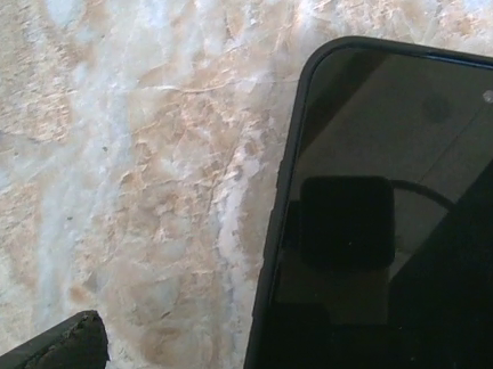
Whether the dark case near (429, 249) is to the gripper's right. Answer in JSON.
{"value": true}
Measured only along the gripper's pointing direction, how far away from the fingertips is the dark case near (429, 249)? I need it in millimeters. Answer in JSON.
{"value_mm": 13}
